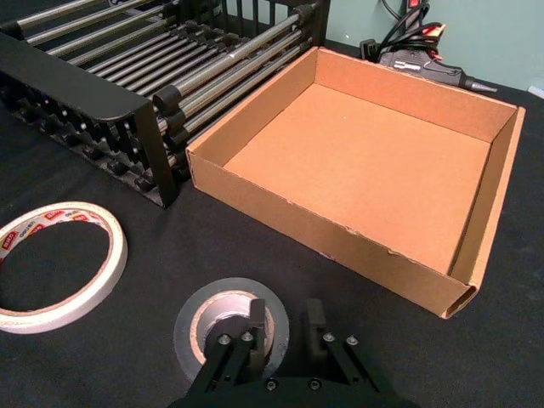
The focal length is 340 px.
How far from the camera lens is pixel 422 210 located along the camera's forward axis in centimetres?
25.6

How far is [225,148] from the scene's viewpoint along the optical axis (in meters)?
0.28

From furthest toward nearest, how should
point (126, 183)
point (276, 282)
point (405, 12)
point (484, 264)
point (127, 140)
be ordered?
point (405, 12)
point (126, 183)
point (127, 140)
point (276, 282)
point (484, 264)

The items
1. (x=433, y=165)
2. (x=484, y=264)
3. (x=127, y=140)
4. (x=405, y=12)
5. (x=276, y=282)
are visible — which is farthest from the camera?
(x=405, y=12)

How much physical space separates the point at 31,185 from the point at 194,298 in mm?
187

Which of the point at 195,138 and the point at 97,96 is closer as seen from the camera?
the point at 97,96

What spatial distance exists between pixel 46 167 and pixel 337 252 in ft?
0.83

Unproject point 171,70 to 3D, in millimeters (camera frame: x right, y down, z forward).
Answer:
(-115, -154, 371)

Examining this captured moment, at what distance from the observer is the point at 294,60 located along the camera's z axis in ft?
1.09

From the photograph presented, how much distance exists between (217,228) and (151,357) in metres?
0.09

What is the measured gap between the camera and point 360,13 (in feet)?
1.35

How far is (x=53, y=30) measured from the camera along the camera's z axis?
31.7 cm

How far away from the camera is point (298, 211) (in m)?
0.21

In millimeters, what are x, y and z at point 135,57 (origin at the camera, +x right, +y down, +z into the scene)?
(-160, -175, 383)

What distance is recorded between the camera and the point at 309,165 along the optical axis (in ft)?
0.94

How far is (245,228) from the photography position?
24.3cm

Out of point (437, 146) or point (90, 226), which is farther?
point (437, 146)

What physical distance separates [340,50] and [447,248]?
1.021 ft

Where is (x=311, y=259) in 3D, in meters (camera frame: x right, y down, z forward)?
(0.025, 0.034, 0.227)

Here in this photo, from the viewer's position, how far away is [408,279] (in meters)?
0.20

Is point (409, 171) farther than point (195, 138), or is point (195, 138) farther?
point (409, 171)

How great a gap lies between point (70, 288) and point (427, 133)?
12.62 inches

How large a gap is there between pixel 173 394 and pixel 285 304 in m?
0.08
